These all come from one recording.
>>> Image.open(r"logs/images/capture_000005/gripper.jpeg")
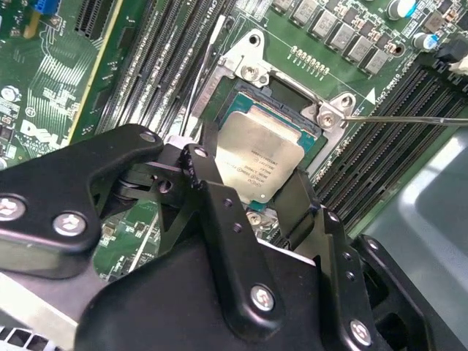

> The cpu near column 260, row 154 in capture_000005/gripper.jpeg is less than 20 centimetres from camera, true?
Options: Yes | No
Yes
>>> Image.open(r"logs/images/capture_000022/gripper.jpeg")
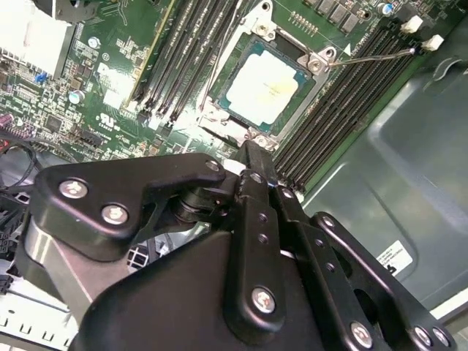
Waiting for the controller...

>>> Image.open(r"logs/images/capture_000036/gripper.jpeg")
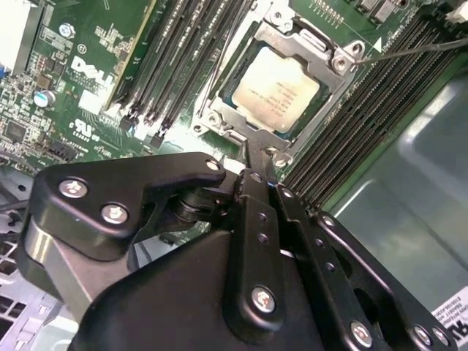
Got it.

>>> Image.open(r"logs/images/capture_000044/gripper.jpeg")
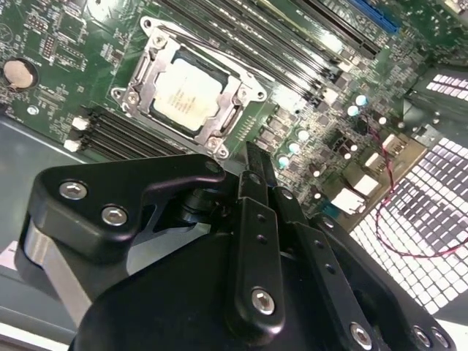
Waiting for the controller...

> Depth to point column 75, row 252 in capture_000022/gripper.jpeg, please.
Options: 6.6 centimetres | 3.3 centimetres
6.6 centimetres
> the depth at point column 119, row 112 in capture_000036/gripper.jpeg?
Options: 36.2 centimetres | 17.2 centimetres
17.2 centimetres
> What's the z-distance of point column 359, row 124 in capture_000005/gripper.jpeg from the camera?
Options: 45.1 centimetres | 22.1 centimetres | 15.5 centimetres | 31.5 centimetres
15.5 centimetres
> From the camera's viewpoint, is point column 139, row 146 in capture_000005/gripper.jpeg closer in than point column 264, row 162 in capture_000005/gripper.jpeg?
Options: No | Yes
Yes
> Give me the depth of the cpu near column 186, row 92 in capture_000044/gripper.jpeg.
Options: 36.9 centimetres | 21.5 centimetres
21.5 centimetres
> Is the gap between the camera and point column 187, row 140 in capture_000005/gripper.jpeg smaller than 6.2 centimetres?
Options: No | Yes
No
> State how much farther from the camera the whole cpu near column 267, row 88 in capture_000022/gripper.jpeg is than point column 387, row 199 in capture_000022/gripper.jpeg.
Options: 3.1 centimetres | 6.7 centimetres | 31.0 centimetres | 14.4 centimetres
3.1 centimetres
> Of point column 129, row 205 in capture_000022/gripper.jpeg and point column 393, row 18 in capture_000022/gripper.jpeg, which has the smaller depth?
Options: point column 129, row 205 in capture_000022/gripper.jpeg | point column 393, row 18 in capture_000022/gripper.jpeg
point column 129, row 205 in capture_000022/gripper.jpeg
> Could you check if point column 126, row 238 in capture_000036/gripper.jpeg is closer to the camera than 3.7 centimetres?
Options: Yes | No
No
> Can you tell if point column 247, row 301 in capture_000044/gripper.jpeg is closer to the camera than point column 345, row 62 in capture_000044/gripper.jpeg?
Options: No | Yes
Yes
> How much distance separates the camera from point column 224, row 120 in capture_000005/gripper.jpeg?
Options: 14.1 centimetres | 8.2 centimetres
14.1 centimetres
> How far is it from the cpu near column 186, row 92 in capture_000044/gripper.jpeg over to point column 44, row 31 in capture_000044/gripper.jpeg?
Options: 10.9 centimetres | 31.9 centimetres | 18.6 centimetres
10.9 centimetres
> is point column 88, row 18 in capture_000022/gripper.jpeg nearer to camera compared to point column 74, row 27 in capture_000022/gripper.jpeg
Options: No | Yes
Yes
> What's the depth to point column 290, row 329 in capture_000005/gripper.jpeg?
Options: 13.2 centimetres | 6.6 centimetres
6.6 centimetres
